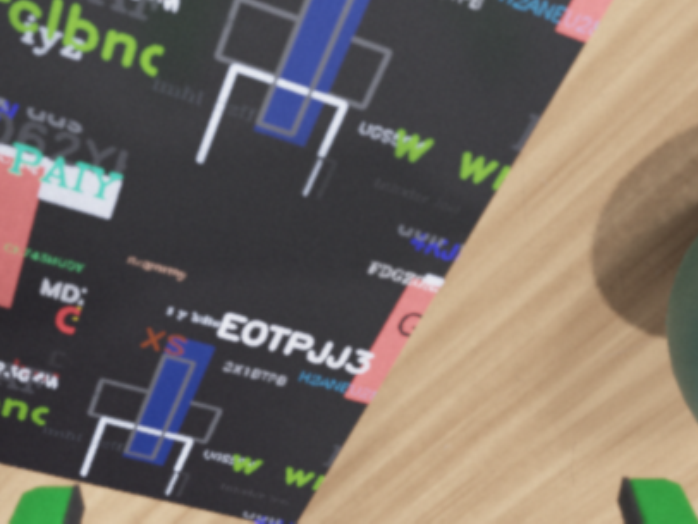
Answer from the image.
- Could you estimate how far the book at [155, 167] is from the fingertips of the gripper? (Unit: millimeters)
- 74 mm
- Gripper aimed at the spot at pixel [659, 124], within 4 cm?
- No
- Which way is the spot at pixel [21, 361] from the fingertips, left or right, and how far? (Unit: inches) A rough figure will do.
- Left 3 in
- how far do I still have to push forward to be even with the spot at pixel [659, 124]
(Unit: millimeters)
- 84 mm
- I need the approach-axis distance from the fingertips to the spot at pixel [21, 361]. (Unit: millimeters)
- 64 mm
